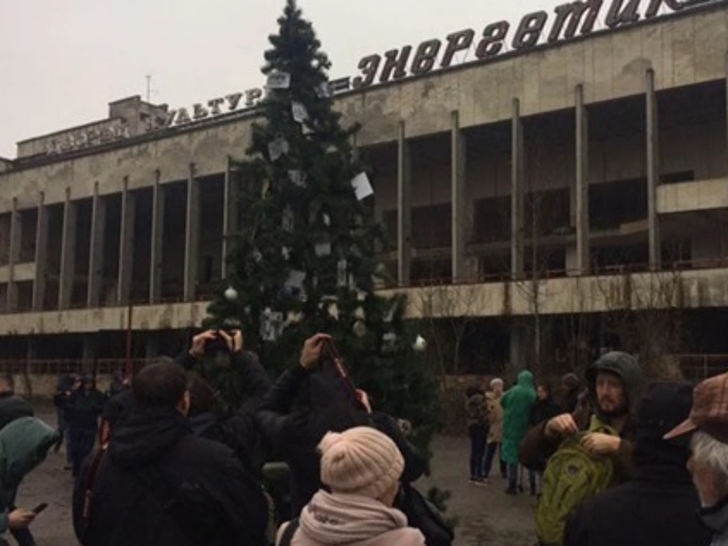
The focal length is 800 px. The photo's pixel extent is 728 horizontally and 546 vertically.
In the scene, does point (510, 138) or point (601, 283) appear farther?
point (510, 138)

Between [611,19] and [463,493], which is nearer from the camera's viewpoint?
[463,493]

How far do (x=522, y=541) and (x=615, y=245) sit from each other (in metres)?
26.4

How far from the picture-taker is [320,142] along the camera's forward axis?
581 centimetres

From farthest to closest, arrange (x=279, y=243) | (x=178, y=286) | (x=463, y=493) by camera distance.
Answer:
(x=178, y=286) → (x=463, y=493) → (x=279, y=243)

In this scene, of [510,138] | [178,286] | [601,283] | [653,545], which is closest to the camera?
[653,545]

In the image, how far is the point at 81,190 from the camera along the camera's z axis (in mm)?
48696

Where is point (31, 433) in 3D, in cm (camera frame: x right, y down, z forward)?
(-269, 130, 668)

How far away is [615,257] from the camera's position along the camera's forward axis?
34307mm

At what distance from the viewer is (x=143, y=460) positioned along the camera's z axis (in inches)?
128

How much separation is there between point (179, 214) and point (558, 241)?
87.7 feet

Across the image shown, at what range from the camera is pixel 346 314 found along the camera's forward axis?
5.53 meters

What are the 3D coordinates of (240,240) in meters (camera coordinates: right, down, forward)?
(-0.90, -0.24, 5.88)

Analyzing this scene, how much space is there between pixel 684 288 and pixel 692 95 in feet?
30.2

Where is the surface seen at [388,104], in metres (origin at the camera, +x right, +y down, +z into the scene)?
(1.11, -7.71, 36.40)

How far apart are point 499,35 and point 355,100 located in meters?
7.51

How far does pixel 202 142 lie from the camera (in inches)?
1677

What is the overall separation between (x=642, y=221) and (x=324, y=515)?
32.1 metres

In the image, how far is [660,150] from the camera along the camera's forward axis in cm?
3382

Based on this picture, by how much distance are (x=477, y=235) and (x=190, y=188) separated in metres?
15.4

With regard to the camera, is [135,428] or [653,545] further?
[135,428]

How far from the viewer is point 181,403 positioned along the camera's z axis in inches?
135

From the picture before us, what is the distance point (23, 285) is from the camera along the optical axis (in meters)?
53.7
